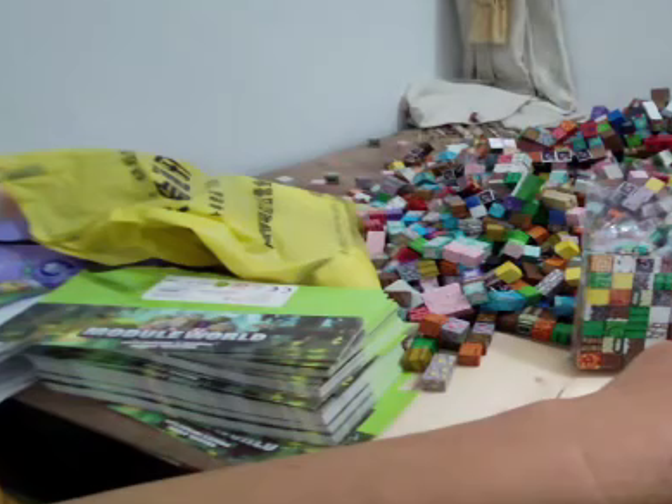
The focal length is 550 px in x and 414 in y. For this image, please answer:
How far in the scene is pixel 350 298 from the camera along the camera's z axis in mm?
536

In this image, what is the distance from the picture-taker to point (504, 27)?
1.210 m

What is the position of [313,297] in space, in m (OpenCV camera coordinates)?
(-0.017, 0.055, 0.543)

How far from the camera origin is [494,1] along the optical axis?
1.173 meters

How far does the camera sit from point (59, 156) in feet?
2.221

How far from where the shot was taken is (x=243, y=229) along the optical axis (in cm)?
59.8

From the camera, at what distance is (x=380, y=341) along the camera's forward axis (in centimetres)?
49.4

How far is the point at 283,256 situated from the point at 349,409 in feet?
0.697

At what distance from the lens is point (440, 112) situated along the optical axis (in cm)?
126.7

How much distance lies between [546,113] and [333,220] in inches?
33.64

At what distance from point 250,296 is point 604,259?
0.320m

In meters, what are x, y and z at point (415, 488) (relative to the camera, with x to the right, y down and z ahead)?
(0.018, 0.079, 0.138)

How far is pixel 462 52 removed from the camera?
52.15 inches

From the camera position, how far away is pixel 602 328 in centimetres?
45.6

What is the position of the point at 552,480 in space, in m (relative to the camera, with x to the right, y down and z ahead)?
(0.051, 0.078, 0.128)

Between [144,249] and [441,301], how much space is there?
10.73 inches
